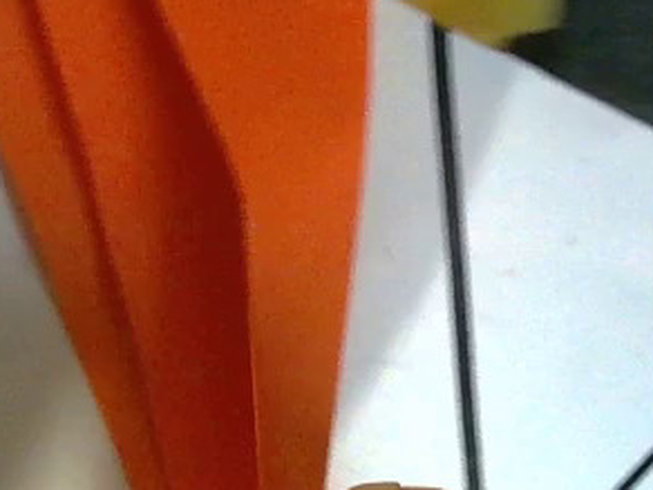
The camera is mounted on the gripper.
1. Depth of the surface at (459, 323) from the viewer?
The surface at (459, 323) sits about 11.7 cm away.
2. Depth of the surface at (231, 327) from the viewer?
The surface at (231, 327) sits about 8.5 cm away.
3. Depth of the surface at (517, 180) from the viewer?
The surface at (517, 180) sits about 12.2 cm away.
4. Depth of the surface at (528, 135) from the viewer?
The surface at (528, 135) sits about 12.2 cm away.
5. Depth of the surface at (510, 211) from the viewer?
The surface at (510, 211) sits about 12.1 cm away.
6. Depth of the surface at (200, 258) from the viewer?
The surface at (200, 258) sits about 8.2 cm away.
